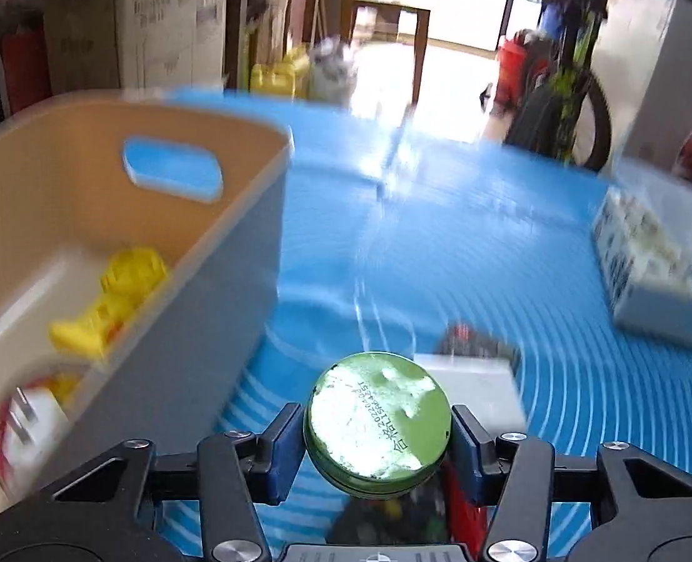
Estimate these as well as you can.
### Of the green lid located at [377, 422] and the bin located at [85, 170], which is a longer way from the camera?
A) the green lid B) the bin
B) the bin

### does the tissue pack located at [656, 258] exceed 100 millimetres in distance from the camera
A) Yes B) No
A) Yes

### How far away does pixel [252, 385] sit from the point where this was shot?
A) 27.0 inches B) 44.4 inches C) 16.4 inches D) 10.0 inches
D) 10.0 inches

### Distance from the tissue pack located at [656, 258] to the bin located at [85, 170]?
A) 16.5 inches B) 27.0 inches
A) 16.5 inches

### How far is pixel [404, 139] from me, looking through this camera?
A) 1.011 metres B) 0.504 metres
B) 0.504 metres

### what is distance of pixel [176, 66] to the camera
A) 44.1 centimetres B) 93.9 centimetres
B) 93.9 centimetres

